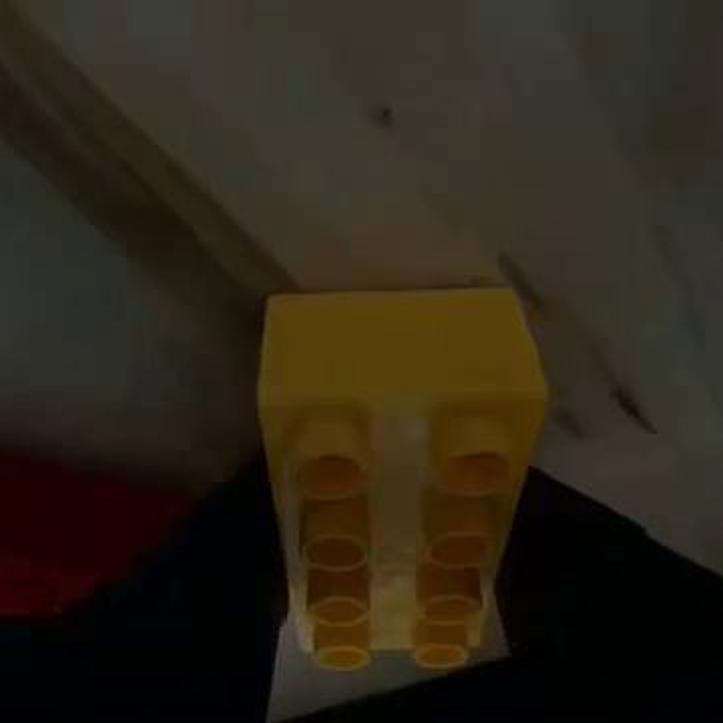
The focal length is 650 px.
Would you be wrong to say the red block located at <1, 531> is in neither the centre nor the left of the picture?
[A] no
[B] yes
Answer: B
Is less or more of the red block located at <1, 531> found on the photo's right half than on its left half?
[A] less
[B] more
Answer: A
